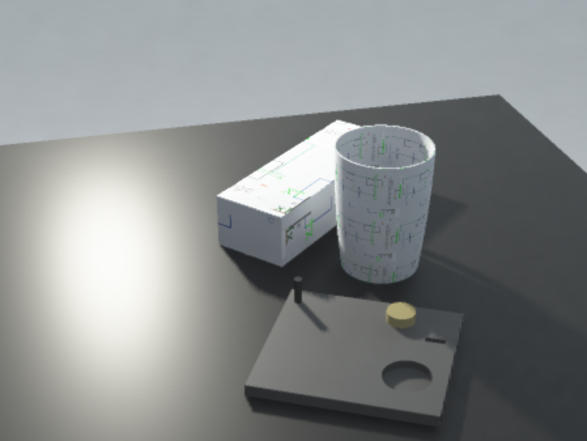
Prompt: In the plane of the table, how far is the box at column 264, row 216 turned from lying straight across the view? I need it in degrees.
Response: 56 deg

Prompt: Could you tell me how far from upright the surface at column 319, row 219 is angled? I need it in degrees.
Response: 0 deg

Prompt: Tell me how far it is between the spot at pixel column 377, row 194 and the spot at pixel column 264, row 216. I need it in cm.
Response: 13 cm

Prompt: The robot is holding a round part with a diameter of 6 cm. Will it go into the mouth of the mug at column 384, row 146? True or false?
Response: true

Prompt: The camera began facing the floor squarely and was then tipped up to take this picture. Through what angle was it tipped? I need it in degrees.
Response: 60 deg

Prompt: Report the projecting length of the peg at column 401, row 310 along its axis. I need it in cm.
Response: 1 cm

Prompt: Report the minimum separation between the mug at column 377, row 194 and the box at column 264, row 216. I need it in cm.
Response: 2 cm

